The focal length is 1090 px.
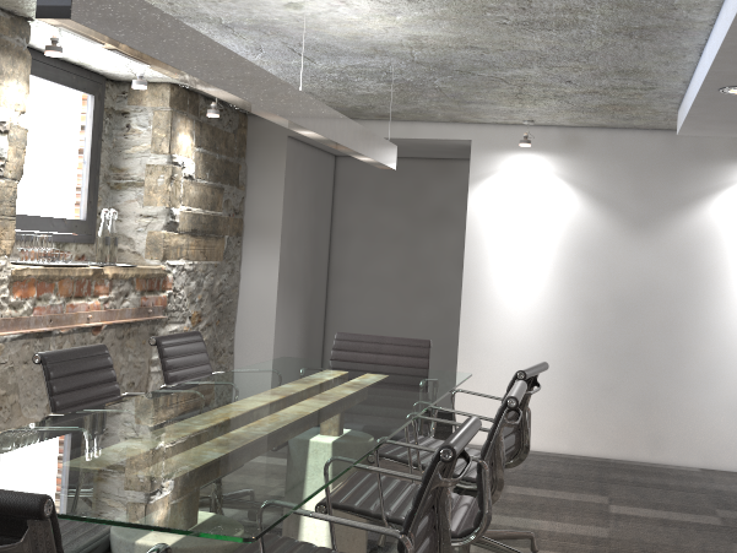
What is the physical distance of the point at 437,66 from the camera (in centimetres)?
524

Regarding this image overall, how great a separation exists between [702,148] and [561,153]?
89 centimetres

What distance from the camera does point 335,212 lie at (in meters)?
8.91

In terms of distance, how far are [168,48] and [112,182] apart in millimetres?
4074

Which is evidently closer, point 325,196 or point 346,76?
point 346,76

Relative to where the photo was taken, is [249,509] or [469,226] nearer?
[249,509]

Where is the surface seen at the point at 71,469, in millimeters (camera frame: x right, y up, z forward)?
(-656, -425, 2407)

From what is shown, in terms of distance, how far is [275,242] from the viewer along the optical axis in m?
7.60

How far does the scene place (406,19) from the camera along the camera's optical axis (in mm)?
4215

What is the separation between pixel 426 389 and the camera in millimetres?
4295

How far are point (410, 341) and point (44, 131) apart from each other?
223 centimetres

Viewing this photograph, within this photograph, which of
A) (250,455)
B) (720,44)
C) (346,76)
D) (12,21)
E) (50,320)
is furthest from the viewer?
(346,76)

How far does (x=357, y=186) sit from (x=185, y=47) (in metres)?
6.33

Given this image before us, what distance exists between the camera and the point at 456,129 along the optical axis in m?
7.31

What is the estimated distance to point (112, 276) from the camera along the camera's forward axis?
5.63 meters

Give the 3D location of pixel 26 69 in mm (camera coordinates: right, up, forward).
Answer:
(-1497, 907, 4708)

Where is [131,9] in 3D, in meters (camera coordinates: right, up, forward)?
(-0.50, 0.56, 2.26)

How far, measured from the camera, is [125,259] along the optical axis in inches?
251

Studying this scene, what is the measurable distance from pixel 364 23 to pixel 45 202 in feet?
7.44

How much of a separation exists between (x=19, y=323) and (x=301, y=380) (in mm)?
1359

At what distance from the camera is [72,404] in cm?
361

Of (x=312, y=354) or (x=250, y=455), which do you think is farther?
(x=312, y=354)

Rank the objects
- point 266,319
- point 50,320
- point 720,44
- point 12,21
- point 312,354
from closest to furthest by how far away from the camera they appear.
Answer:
1. point 720,44
2. point 12,21
3. point 50,320
4. point 266,319
5. point 312,354
